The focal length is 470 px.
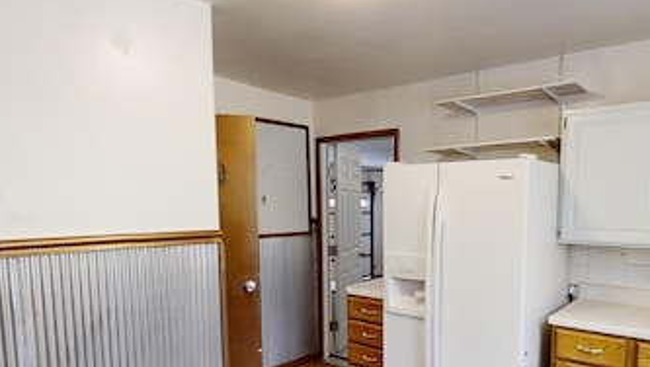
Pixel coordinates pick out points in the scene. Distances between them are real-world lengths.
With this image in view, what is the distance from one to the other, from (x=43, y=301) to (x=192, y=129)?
3.20 feet

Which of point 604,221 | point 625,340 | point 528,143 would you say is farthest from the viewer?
point 528,143

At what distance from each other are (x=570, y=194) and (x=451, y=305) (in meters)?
0.90

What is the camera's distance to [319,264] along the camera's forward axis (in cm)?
424

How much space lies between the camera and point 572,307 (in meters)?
2.41

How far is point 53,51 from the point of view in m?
2.03

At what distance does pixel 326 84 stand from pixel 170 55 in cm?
163

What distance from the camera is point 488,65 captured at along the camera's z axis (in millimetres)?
3159

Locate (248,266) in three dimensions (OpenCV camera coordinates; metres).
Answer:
(-0.49, 0.58, 3.22)

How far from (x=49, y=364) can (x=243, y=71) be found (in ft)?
7.47

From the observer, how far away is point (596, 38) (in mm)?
2564

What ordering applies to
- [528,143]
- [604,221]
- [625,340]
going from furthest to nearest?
1. [528,143]
2. [604,221]
3. [625,340]

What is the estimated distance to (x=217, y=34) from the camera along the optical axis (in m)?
2.85

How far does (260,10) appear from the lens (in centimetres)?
250

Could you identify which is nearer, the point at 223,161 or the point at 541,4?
the point at 541,4

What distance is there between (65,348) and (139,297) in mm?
337

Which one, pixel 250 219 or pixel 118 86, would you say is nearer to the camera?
pixel 118 86

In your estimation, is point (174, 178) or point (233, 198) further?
point (233, 198)

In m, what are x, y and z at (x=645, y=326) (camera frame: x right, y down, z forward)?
(1.51, 0.67, 1.96)

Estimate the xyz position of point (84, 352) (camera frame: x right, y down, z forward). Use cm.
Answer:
(-96, 70, 199)

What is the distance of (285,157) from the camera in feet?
13.6

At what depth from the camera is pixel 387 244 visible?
9.32 feet

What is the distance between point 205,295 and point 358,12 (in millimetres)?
1584
